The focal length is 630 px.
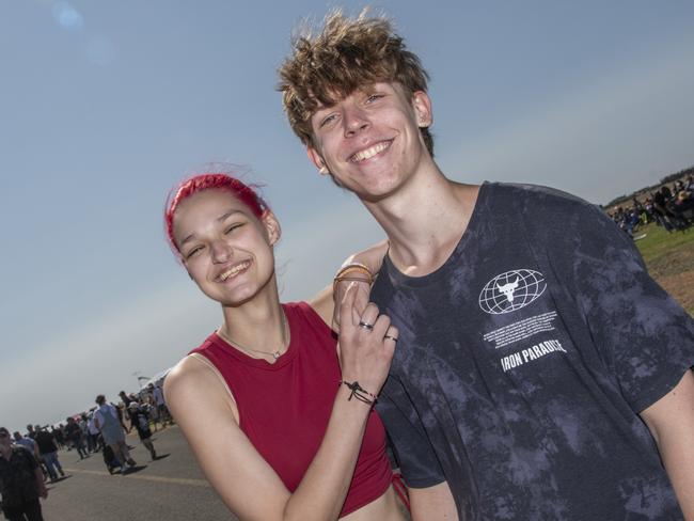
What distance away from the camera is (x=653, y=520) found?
168 cm

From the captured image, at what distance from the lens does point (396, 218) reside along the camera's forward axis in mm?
2221

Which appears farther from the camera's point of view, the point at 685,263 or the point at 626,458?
the point at 685,263

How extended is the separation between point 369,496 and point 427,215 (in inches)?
51.1

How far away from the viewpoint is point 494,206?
1944 millimetres

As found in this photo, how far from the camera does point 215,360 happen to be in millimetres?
2619

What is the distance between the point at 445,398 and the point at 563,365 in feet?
1.31

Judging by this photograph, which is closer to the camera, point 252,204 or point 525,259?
point 525,259

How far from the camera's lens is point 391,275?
2.26 metres

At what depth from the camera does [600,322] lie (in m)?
1.67

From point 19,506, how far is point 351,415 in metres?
11.2

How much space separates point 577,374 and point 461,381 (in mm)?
349

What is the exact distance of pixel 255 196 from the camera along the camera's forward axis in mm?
2965

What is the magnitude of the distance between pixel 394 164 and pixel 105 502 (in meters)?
15.4

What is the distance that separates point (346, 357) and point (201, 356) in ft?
2.35

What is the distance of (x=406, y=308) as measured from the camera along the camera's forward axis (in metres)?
2.12

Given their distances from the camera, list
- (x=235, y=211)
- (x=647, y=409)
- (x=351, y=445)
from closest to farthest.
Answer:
1. (x=647, y=409)
2. (x=351, y=445)
3. (x=235, y=211)

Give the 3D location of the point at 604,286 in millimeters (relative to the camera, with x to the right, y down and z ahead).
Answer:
(679, 69, 1648)

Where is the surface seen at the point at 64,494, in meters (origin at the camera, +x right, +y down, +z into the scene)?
(-9.04, 7.50, 20.03)

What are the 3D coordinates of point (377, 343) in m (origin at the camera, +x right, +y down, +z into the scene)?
(0.10, 0.28, 2.14)

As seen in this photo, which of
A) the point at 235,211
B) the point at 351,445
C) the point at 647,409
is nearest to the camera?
the point at 647,409

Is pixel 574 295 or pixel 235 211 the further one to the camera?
pixel 235 211

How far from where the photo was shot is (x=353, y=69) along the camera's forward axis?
2355mm
